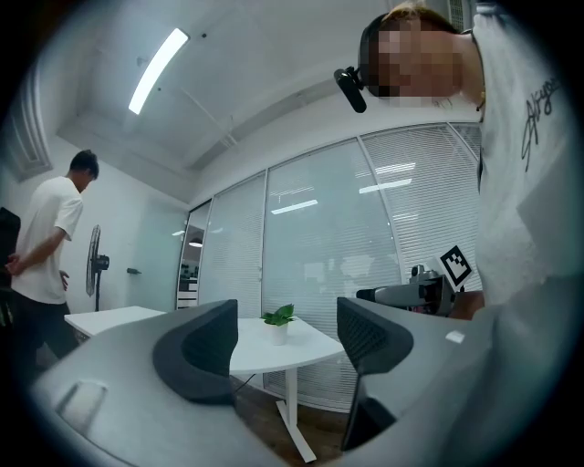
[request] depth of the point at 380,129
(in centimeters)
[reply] 107.5 centimeters
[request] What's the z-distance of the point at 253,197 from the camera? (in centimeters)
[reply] 157.5 centimeters
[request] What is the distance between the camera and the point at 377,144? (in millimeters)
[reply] 1069 millimeters
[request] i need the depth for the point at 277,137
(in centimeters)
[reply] 173.7 centimeters
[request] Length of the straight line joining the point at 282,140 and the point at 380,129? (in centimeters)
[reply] 120.4 centimeters
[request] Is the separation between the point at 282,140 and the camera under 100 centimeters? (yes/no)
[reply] no
